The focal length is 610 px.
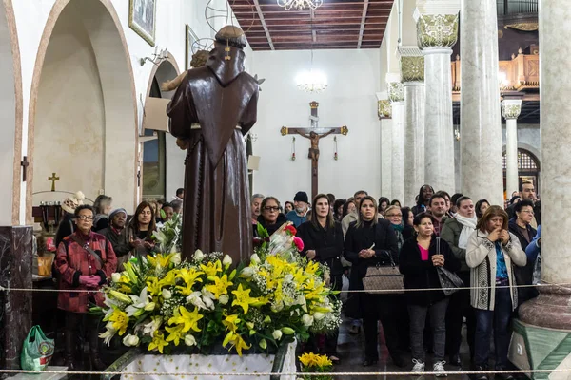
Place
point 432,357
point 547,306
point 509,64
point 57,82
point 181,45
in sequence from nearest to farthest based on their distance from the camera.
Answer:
point 547,306
point 432,357
point 57,82
point 181,45
point 509,64

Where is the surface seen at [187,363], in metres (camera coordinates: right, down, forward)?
(-0.53, 0.93, 3.28)

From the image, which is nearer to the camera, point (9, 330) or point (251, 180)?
point (9, 330)

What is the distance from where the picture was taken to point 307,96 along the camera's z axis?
21781 mm

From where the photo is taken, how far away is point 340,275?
6.14m

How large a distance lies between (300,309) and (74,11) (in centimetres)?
706

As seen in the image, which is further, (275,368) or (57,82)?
(57,82)

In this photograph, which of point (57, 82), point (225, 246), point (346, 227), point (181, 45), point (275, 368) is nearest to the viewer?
point (275, 368)

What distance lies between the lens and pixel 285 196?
21.5 m

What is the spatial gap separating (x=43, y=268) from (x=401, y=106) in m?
13.4

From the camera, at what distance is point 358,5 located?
17031 mm

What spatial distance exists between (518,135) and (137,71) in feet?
62.0

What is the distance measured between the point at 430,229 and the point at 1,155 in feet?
14.0

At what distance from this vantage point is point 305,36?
20.2 metres

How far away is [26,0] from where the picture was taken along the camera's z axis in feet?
21.0

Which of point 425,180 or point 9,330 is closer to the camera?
point 9,330

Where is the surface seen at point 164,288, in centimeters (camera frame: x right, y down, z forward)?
(-65, 53, 326)

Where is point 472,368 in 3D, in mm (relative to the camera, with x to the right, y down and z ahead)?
(1753, 1673, 5723)

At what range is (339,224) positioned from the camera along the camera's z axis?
6094mm

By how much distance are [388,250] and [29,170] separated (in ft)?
12.5

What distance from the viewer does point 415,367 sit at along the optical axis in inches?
213

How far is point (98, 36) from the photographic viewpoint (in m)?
9.18

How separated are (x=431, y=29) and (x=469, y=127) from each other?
399 cm
